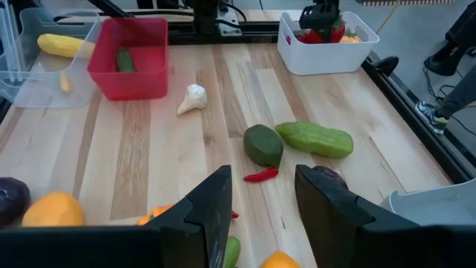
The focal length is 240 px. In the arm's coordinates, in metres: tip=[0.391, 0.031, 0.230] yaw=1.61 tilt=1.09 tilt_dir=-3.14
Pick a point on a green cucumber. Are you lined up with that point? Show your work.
Green cucumber: at (124, 62)
Where the gripper would land, going straight down: below the image
Error right in the image ≈ -0.225 m
Error up in the image ≈ 0.347 m
Image right, in the arm's axes = (cos(yaw), sin(yaw)) = (cos(1.61), sin(1.61)) = (-0.039, 0.999)
Image up, in the arm's axes = (-sin(yaw), cos(yaw)) = (-0.999, -0.039)
Move = error right · image right + error up · image up = -0.225 · (-0.039, 0.999) + 0.347 · (-0.999, -0.039) = (-0.338, -0.238) m
Goal = tip + move = (0.391, 0.031) + (-0.338, -0.238) = (0.053, -0.207) m
Length of the move = √((-0.338)² + (-0.238)²) = 0.413 m
Lined up (within 0.02 m)? 0.413 ≥ 0.02, so no
